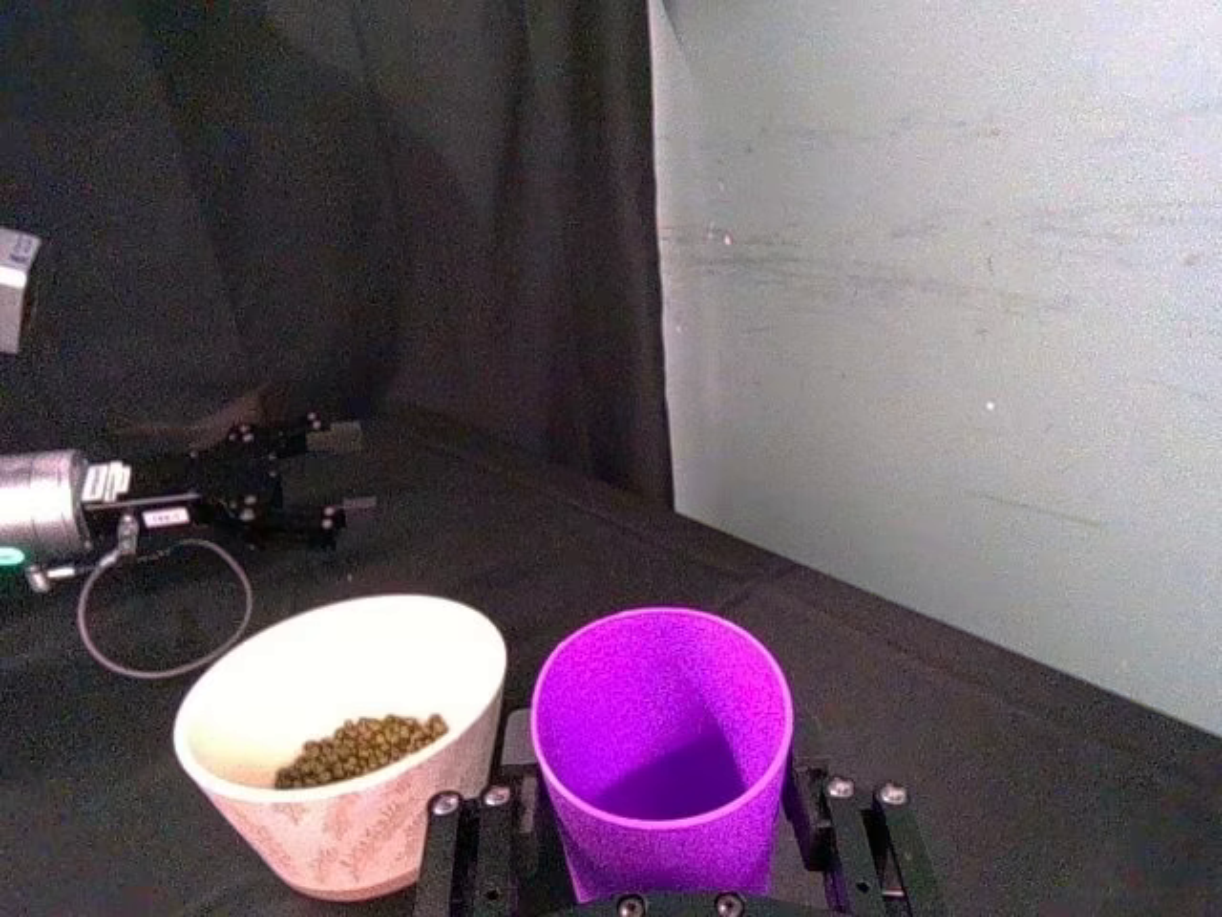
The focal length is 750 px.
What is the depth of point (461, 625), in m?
0.36
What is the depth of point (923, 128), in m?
0.67
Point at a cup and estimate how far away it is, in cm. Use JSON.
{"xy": [417, 658], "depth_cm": 37.0}
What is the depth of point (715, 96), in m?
0.83
